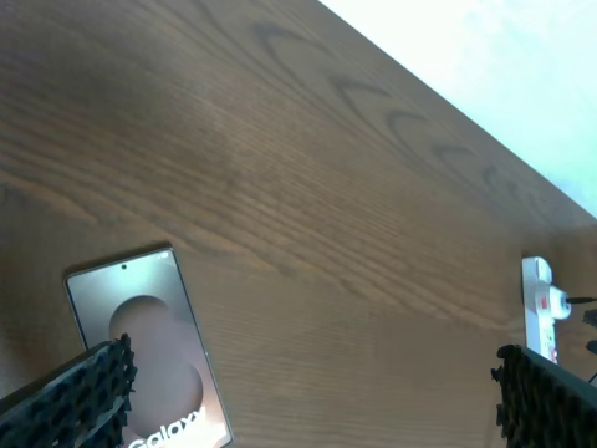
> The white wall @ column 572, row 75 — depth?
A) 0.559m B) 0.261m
A)
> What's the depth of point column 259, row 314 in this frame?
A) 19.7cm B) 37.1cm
B)
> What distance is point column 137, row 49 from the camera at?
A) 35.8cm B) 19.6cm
A)
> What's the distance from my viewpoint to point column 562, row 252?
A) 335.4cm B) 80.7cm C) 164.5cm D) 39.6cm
B)
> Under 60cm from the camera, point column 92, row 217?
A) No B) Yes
B)
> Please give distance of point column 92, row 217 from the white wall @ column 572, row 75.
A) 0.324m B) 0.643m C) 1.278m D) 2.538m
B)
